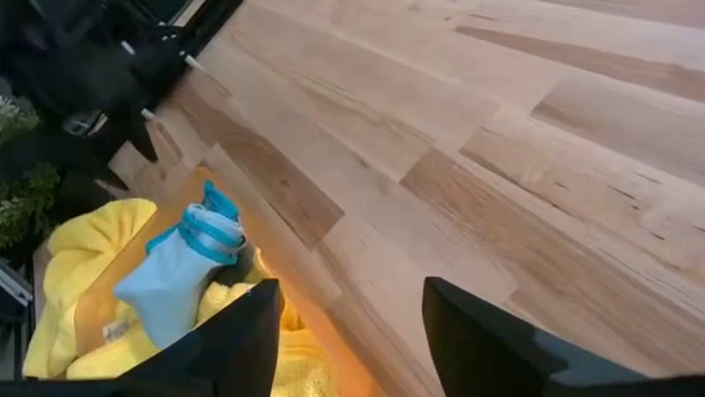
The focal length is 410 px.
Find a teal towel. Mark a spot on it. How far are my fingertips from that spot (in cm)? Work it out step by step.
Where the fingertips would meet: pixel (357, 297), depth ≈ 10.9 cm
Teal towel: pixel (181, 270), depth ≈ 28.1 cm
Ahead = object depth - fingertip depth = 28.1 - 10.9 = 17.2 cm
Right of the fingertips ≈ -10.5 cm
Down from the fingertips ≈ 1.1 cm
Distance = √(ahead² + right² + down²) = √(17.2² + (-10.5)² + 1.1²) = 20.2 cm
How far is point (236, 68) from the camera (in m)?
0.56
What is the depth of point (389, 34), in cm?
40.5
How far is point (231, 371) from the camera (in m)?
0.07
